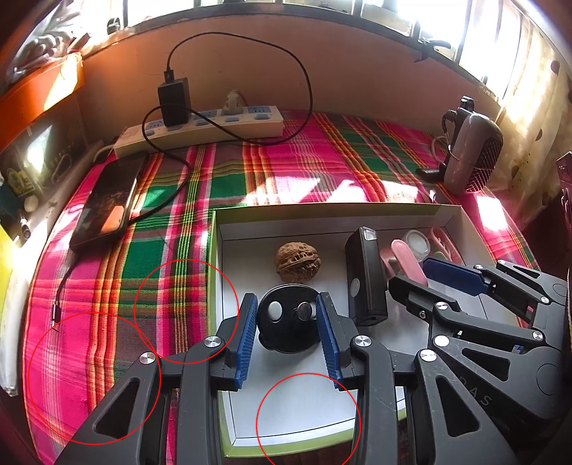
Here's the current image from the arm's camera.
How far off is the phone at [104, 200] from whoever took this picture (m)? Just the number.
0.175
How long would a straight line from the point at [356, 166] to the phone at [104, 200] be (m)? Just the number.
0.304
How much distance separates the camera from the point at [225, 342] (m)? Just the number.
0.079
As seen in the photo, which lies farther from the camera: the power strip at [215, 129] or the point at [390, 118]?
point at [390, 118]
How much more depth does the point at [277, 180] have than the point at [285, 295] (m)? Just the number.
0.099
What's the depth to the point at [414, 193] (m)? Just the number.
0.236
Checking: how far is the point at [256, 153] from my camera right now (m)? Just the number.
0.254
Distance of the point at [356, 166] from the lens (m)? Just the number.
0.260
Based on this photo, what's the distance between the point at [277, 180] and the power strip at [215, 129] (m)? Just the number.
0.127
